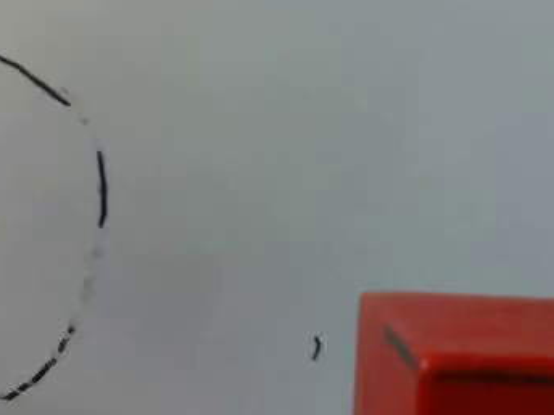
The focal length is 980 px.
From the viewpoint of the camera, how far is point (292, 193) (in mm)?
378

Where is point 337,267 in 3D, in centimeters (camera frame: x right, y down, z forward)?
(2.3, 2.3, 37.6)

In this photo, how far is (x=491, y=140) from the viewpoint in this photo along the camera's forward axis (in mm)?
399

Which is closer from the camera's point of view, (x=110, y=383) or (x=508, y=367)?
(x=508, y=367)

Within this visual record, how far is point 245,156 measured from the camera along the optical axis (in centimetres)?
37.8

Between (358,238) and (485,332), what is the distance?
0.894 ft

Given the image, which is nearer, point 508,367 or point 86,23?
point 508,367

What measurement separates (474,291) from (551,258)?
3.5 centimetres

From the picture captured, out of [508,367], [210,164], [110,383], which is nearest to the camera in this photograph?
[508,367]

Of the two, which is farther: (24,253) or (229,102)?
(229,102)

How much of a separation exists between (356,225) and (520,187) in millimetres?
69

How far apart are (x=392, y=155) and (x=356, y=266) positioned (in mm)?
47

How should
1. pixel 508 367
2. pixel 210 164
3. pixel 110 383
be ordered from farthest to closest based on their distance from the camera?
1. pixel 210 164
2. pixel 110 383
3. pixel 508 367

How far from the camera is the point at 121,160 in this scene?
14.49 inches

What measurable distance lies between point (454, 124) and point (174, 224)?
0.12 metres

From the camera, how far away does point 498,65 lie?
40.6 centimetres

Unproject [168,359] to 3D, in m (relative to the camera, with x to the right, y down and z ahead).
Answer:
(-0.040, 0.056, 0.356)

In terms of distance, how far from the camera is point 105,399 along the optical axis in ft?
1.15

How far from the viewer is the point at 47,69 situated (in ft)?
1.21

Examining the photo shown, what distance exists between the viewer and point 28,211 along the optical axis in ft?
1.17

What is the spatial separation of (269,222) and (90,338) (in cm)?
8.0

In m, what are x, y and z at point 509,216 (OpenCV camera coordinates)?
(0.091, 0.004, 0.393)

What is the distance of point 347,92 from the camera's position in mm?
391
